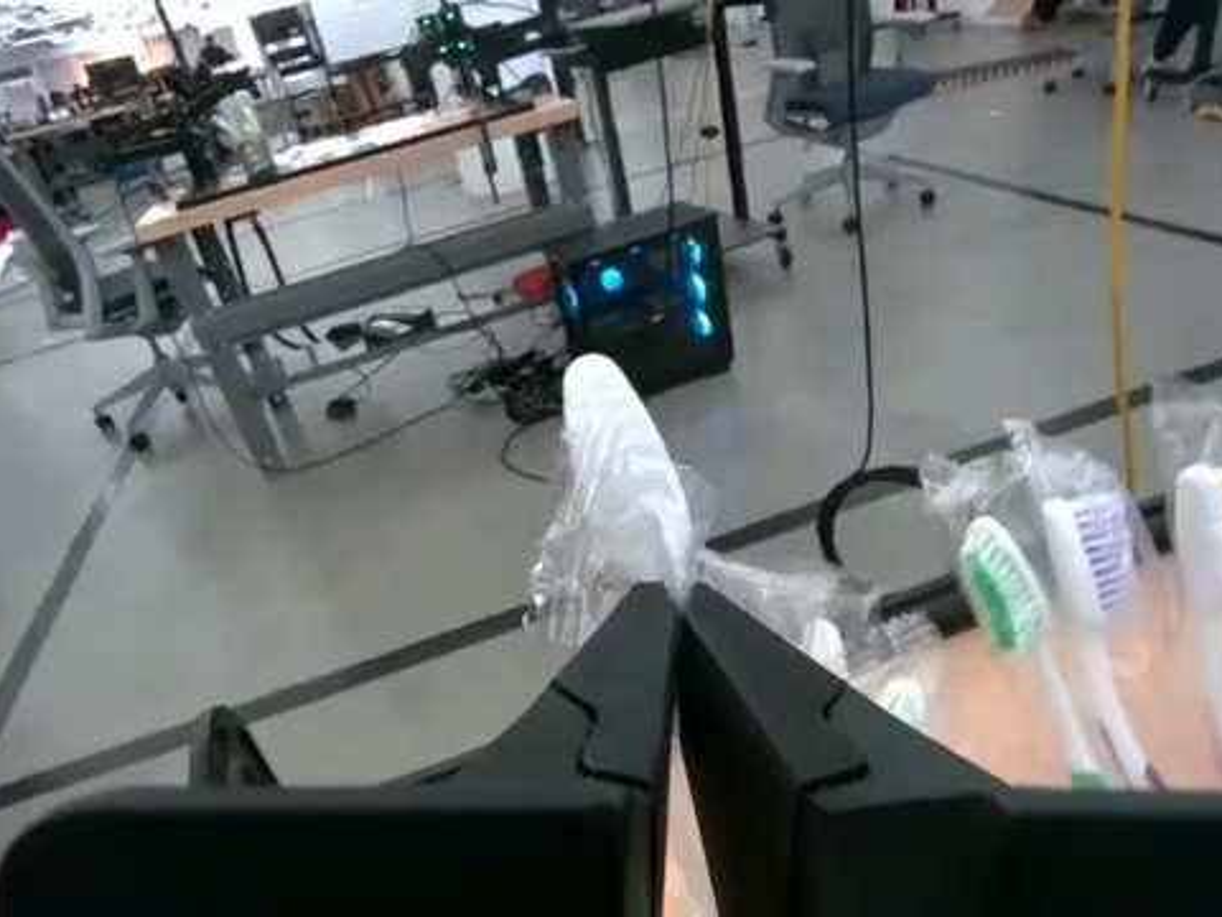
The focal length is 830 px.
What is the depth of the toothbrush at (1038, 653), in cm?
19.2
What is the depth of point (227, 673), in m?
1.802
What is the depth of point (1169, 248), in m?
2.570
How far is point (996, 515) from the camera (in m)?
0.186
